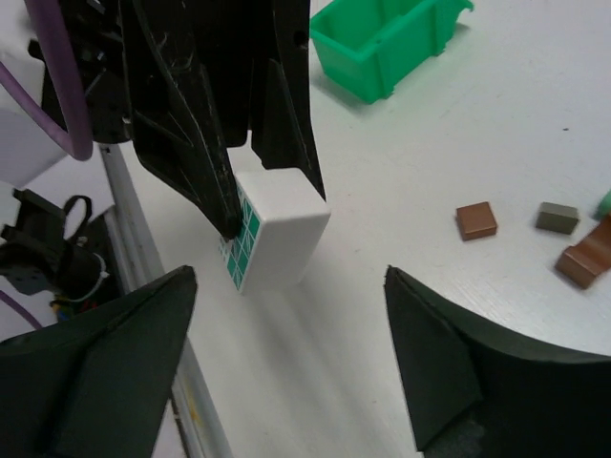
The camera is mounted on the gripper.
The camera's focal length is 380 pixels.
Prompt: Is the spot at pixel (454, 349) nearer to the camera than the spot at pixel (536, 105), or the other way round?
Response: spot at pixel (454, 349)

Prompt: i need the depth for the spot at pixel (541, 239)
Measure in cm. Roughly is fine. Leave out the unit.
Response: 33

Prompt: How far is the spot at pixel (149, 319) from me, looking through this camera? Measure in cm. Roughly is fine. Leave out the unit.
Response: 11

